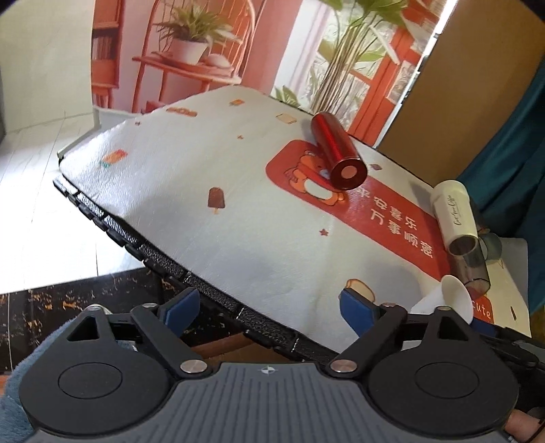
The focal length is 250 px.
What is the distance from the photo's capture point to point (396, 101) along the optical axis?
2.103 feet

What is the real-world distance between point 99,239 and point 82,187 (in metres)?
0.622

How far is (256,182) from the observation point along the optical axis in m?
0.344

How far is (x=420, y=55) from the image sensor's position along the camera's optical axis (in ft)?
1.676

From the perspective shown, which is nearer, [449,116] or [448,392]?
[448,392]

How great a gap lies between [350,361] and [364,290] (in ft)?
0.773

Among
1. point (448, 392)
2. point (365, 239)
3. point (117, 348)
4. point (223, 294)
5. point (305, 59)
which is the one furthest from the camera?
point (305, 59)

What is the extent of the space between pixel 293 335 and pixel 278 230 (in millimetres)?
125

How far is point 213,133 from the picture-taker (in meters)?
0.399

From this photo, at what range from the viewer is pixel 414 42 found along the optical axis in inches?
19.35

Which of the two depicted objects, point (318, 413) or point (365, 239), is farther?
point (365, 239)

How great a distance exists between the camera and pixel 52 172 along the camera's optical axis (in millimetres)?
845

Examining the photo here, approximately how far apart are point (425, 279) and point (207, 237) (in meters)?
0.308

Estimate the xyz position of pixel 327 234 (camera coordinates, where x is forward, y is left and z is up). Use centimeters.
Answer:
(31.8, -7.5, -0.5)

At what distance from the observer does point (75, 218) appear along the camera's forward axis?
766mm

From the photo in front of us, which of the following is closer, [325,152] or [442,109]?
[325,152]

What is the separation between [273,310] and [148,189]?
20.0 centimetres

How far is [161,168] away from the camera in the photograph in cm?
30.8

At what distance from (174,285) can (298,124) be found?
43.1 cm

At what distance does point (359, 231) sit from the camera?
0.342 metres

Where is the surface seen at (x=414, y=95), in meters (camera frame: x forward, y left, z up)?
(0.592, -0.437, 0.402)

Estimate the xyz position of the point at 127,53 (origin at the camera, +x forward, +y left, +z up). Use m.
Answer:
(0.699, 0.548, 0.689)

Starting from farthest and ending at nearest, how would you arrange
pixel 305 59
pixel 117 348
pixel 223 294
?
pixel 305 59 > pixel 223 294 > pixel 117 348
